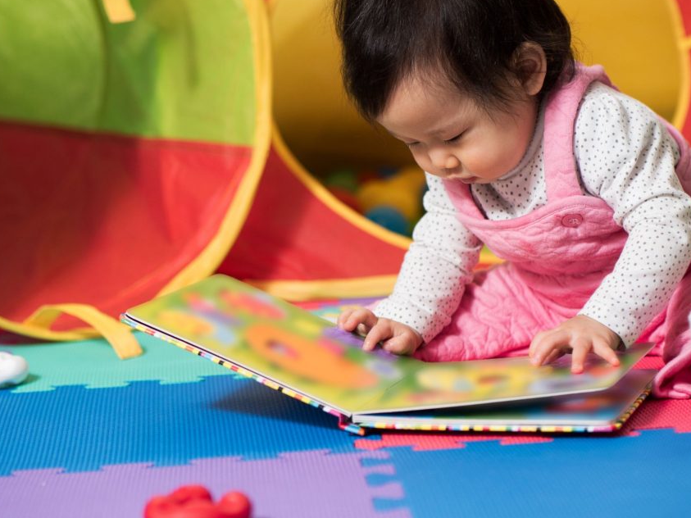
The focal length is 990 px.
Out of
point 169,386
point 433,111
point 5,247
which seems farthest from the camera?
point 5,247

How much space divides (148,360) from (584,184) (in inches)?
24.1

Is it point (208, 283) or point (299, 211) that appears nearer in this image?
point (208, 283)

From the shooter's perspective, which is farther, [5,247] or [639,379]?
[5,247]

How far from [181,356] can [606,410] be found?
597 millimetres

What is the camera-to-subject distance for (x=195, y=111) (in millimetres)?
1742

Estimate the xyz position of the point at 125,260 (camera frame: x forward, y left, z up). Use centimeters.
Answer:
(168, 37, 0)

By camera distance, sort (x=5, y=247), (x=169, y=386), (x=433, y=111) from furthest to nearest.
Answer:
1. (x=5, y=247)
2. (x=169, y=386)
3. (x=433, y=111)

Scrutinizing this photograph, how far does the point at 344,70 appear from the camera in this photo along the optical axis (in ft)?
3.49

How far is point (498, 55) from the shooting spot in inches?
40.0

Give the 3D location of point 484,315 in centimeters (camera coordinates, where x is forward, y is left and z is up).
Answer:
(125, -18, -7)

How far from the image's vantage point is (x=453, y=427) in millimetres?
949

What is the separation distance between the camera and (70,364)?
1.32m

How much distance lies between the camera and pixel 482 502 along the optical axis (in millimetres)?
829

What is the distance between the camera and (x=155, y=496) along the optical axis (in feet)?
2.82

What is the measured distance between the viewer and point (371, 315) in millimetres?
1146

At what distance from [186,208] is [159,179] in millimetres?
100

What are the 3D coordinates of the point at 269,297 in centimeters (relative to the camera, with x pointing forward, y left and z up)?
(117, 9, -5)

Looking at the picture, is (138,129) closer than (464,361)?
No

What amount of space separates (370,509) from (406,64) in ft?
1.46

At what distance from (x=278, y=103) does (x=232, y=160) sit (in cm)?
46

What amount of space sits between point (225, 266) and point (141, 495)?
0.89 meters

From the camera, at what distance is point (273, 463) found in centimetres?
93
